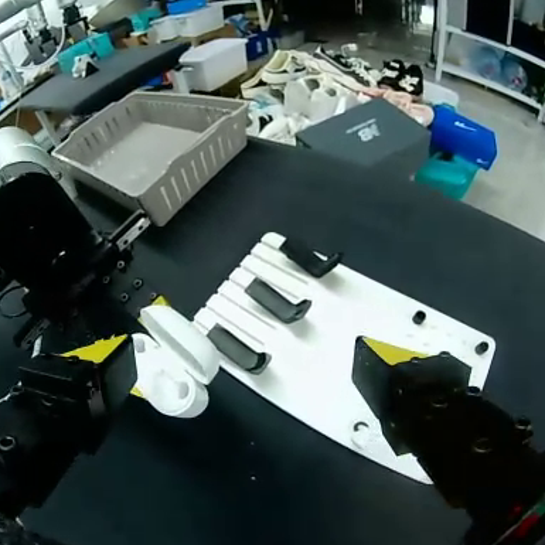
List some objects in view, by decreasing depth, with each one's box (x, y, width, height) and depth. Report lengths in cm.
- white storage box: [170, 6, 54, 31]; 208.3 cm
- white storage box: [177, 38, 71, 54]; 147.6 cm
- teal bin: [415, 154, 65, 46]; 97.1 cm
- blue box: [430, 105, 67, 65]; 95.1 cm
- dark gray box: [296, 99, 134, 79]; 67.2 cm
- gray plastic crate: [54, 92, 192, 133]; 56.0 cm
- white plastic board: [194, 232, 301, 252]; 24.7 cm

